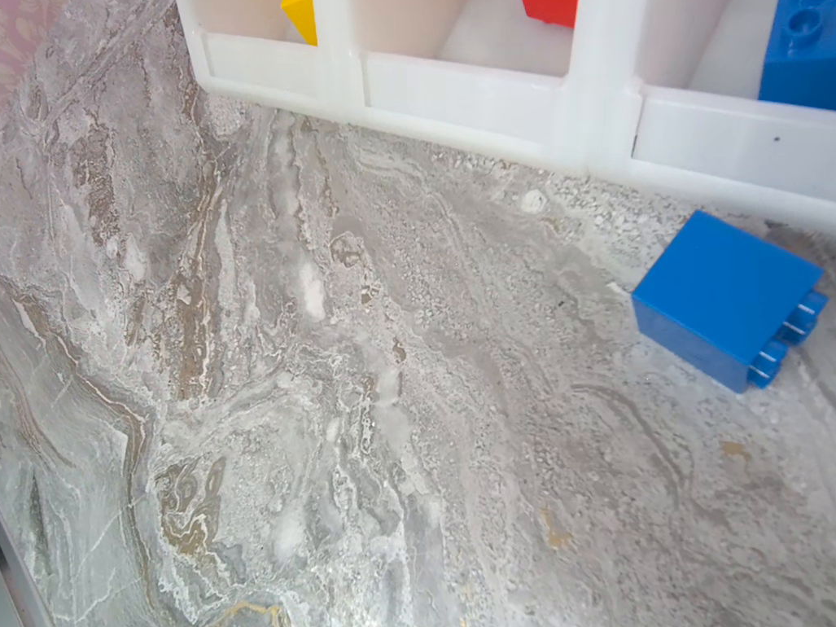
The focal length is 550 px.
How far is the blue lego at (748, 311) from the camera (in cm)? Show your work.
Real span: about 4.8 cm
Edges: (660, 256), (800, 343)
Span in the image = sqrt((800 - 660)^2 + (343 - 256)^2) = 165 px
Depth = focal length * real span / span in the image = 550 * 4.8 / 165 = 16.0 cm
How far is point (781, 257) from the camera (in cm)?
15.5
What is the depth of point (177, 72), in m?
0.39
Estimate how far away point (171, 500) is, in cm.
28.9
